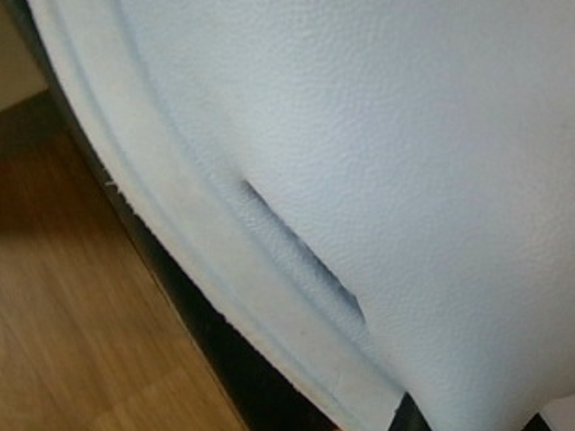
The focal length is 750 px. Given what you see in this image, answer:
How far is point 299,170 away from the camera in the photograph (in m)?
0.086

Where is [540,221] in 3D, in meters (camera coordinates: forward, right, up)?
(0.075, 0.026, -0.001)

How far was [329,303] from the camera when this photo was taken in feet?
0.314

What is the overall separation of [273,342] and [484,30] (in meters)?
0.049

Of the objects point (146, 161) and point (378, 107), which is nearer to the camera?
point (378, 107)

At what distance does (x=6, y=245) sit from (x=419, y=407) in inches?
25.86

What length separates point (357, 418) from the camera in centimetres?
9.9

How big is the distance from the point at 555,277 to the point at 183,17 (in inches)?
2.13

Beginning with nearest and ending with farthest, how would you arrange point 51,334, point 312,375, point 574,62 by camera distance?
point 574,62, point 312,375, point 51,334

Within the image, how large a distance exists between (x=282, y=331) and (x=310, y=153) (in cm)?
2.8

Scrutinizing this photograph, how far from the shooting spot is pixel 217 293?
0.341 feet

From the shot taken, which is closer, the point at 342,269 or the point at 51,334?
the point at 342,269

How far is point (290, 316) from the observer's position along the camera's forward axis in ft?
0.326

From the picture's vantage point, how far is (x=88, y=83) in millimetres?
109

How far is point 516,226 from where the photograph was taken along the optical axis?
0.075m

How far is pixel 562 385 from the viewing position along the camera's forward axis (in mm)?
79

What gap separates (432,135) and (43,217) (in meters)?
0.661

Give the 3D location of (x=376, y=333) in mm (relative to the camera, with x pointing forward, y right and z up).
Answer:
(88, 11, -14)

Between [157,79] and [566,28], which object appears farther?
[157,79]

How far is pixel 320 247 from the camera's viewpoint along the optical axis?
89mm

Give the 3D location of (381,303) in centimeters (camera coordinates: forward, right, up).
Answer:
(8.5, 1.1, -1.0)

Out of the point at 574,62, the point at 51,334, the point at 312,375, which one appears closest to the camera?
the point at 574,62

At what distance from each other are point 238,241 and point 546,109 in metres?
0.044
